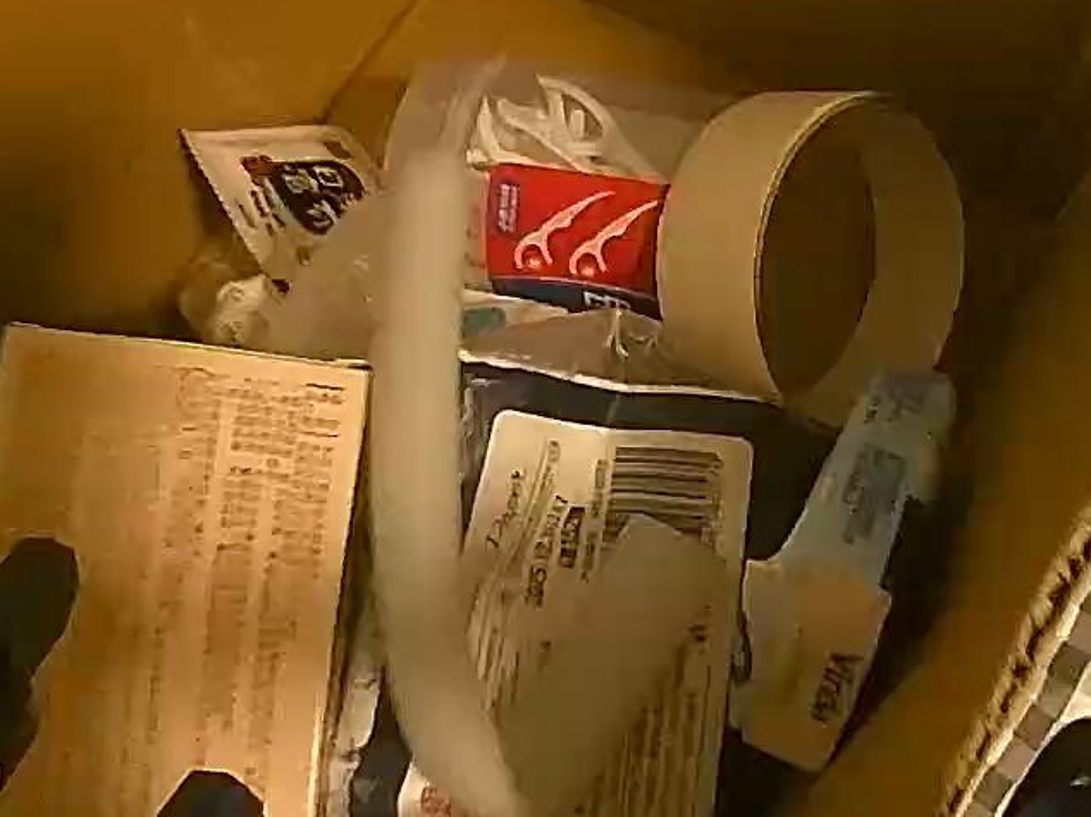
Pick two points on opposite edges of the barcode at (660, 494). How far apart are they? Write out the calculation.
Real span ≈ 2.3 cm
Edges: (606, 494), (720, 494)
Apparent span = 720 − 606 = 114 px
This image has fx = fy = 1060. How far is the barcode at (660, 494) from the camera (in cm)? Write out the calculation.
Depth = focal length × real span / apparent span = 1060 × 2.3 / 114 = 21.4 cm
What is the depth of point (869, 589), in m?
0.174
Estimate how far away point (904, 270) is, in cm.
25.2
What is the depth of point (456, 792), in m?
0.186
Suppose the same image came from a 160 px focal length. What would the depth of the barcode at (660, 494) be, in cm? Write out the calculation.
Depth = focal length × real span / apparent span = 160 × 2.3 / 114 = 3.2 cm
